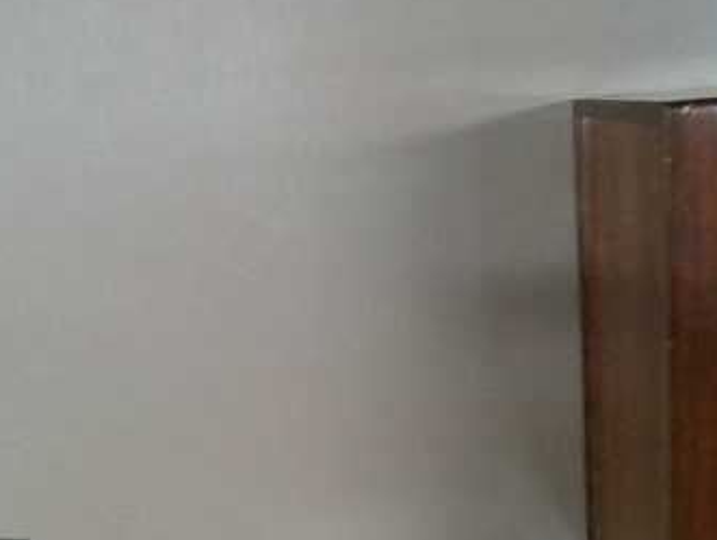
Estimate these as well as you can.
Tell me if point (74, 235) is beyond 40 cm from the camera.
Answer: yes
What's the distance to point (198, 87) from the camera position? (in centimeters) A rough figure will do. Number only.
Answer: 60
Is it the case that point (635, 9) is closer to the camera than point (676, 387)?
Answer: no
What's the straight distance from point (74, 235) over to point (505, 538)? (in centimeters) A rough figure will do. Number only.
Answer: 41
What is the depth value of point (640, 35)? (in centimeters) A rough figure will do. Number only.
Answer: 58
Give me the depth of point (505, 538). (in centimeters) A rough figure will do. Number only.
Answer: 66
